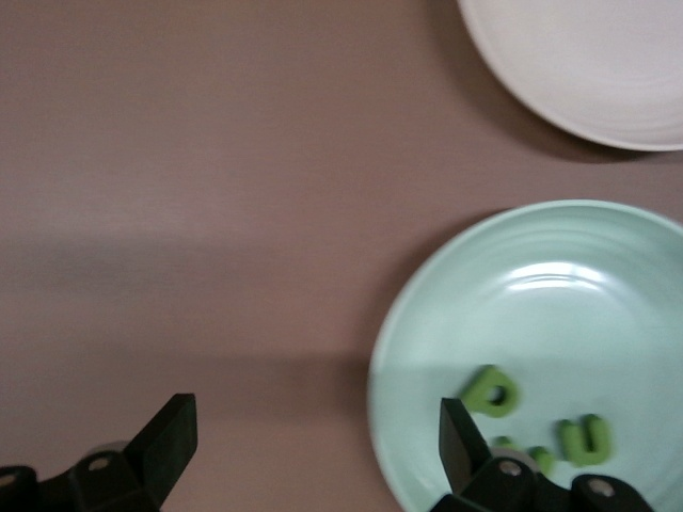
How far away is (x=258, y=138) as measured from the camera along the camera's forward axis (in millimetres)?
229

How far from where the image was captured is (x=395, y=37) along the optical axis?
0.733 ft

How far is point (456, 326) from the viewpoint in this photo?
22.1 centimetres

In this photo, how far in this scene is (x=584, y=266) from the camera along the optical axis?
216mm

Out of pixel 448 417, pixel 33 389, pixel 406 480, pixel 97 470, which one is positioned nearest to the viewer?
pixel 97 470

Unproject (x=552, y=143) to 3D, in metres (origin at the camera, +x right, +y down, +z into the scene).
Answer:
(0.112, -0.063, 0.222)

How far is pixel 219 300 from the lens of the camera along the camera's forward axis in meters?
0.23

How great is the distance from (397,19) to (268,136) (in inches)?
3.71

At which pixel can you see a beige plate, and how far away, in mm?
[598, 64], 217 mm

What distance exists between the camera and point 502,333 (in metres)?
0.22

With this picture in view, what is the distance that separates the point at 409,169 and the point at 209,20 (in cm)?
13.8

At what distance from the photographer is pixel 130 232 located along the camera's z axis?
23.4 centimetres

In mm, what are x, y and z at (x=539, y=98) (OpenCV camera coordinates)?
(100, -83, 211)

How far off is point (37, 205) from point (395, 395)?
229 mm

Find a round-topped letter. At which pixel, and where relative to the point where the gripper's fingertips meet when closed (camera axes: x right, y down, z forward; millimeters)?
(490, 393), offset (88, 9, 56)

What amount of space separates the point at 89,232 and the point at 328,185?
140mm

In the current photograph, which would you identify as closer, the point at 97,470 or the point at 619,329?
the point at 97,470

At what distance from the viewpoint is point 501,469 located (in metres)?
0.10

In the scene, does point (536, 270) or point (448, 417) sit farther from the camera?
point (536, 270)
